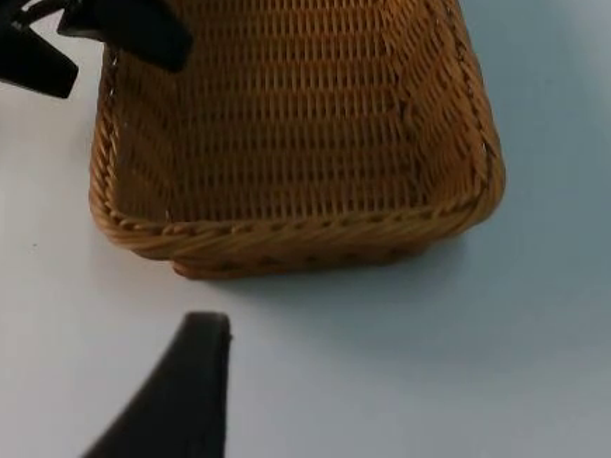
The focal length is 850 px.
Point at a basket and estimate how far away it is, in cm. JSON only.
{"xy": [322, 135], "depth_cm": 50.6}
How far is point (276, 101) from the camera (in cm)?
52.5
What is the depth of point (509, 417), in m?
0.397
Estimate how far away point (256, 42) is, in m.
0.559
